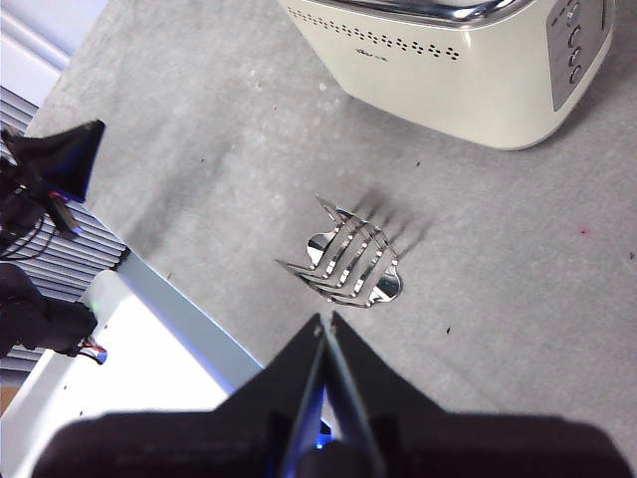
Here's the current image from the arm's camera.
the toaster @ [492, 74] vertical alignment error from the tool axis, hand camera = 2.6 inches up
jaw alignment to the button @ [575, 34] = 6.5 inches right / 3.5 inches up
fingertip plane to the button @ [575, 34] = 8.8 inches
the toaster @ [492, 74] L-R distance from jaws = 4.3 inches right
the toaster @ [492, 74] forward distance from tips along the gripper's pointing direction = 8.3 inches
